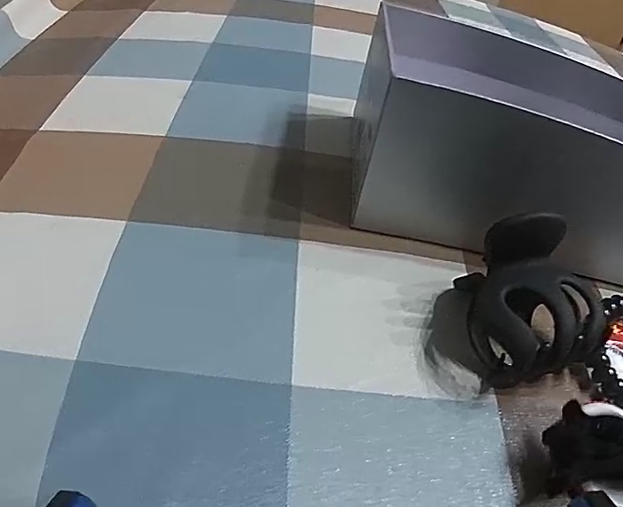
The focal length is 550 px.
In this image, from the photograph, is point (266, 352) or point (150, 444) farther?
point (266, 352)

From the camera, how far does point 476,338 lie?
16.9 cm

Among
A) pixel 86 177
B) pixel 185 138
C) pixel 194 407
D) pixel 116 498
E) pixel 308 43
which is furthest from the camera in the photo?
pixel 308 43

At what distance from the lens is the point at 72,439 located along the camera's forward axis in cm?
12.7

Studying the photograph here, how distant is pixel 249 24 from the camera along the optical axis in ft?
1.208

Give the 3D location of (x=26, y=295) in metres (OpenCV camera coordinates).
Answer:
(-0.092, 0.010, 0.160)

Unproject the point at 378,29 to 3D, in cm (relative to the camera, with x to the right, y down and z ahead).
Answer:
(2.8, -9.8, 22.3)

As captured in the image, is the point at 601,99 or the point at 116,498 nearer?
the point at 116,498

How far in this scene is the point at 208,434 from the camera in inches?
5.31

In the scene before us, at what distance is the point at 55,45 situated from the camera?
1.025 ft

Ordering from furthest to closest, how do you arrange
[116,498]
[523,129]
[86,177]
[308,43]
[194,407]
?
1. [308,43]
2. [86,177]
3. [523,129]
4. [194,407]
5. [116,498]

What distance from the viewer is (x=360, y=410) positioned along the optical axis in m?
0.148

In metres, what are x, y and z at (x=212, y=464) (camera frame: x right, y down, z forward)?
(-0.025, 0.052, 0.129)

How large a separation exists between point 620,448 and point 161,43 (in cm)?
32.8

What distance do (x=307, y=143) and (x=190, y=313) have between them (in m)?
0.116

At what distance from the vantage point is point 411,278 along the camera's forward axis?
7.57 inches

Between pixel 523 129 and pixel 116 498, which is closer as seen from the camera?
pixel 116 498

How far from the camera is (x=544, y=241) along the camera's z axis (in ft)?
0.532

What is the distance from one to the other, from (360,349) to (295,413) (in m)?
0.031

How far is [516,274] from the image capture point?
0.162 metres

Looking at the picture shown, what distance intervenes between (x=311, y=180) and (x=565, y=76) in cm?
14.3

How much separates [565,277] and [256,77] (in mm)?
206
